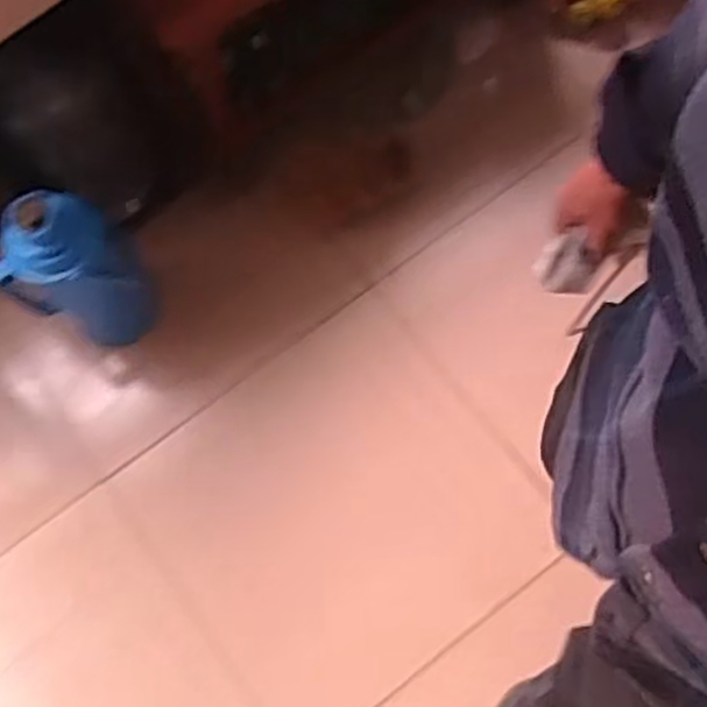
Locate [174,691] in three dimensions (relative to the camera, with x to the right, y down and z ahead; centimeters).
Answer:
(-28.4, 54.0, 136.2)

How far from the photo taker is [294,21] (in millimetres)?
1439

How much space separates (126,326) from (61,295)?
0.458 feet

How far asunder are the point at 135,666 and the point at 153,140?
86.5 cm

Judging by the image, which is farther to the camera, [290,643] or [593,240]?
[290,643]

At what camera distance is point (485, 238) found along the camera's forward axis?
159.9 cm

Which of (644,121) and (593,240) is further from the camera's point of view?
(593,240)

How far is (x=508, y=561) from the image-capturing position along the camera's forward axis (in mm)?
1404

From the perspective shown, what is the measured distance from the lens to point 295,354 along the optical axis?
156.8cm

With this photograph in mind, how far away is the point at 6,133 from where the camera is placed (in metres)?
1.357

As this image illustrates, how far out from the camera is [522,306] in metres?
1.556

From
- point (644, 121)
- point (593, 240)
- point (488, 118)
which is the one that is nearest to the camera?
point (644, 121)

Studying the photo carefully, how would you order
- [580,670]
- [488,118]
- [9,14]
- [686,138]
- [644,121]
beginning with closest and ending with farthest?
[686,138]
[644,121]
[580,670]
[9,14]
[488,118]

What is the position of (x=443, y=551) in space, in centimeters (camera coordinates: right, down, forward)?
(15.3, 33.7, 143.7)

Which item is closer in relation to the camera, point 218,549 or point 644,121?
point 644,121

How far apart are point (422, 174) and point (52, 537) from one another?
0.960 m

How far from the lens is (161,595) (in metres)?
1.421

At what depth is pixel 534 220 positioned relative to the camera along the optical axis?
1.598 metres

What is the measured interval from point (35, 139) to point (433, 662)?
1042 mm

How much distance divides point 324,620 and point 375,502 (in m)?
0.216

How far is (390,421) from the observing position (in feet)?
5.006

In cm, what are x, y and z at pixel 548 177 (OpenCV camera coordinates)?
(37.6, -33.6, 165.0)

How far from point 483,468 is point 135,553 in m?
0.607
